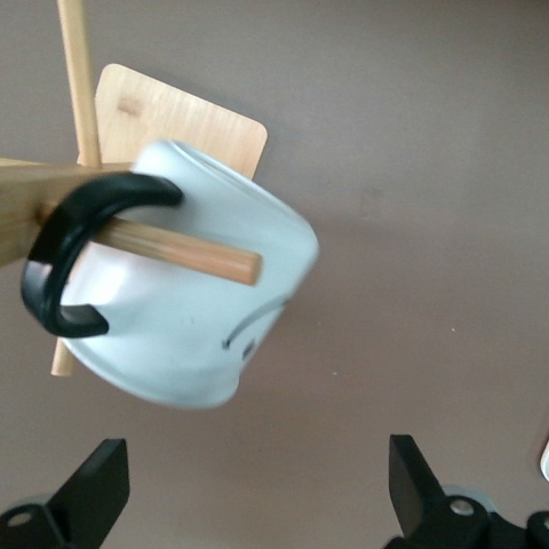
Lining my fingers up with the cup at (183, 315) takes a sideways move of 1.1 inches to the left.
